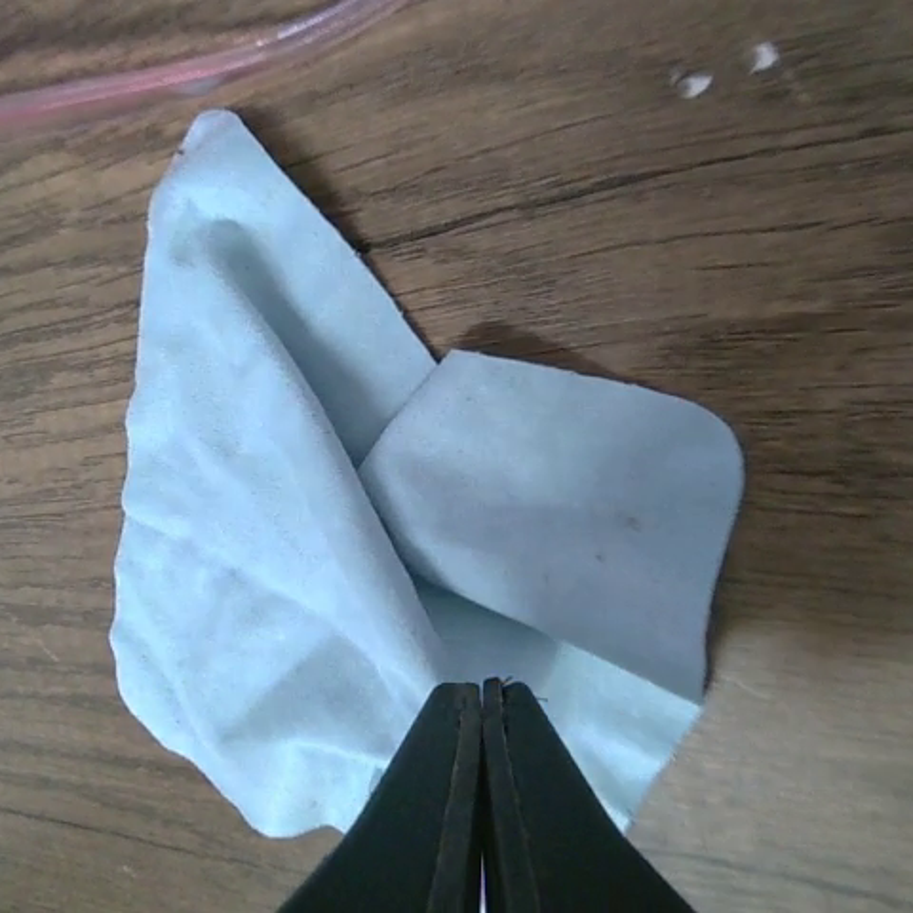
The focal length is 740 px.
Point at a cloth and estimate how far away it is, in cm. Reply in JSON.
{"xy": [368, 524], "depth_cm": 11.9}
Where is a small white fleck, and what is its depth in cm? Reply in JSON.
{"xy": [765, 56], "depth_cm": 8.7}
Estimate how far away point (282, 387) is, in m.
0.12
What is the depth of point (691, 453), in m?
0.10
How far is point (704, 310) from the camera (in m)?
0.10
